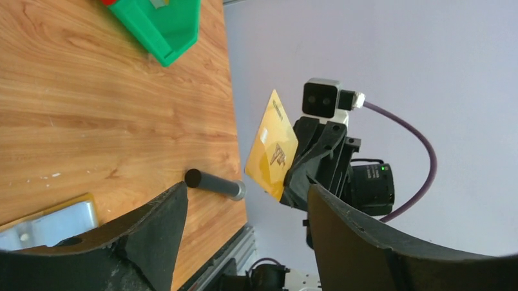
(1) Work out how far left or right the golden card is from the claw. Answer in m. Use a full sentence.
Solution: Measured sideways from the fingers, the position of the golden card is 0.020 metres to the right.
(2) How far forward is the golden card, measured from the fingertips along where the gripper points, in m? Use a full sentence.
Solution: Moving straight along its axis, the tool tip reaches the level of the golden card after 0.058 metres.
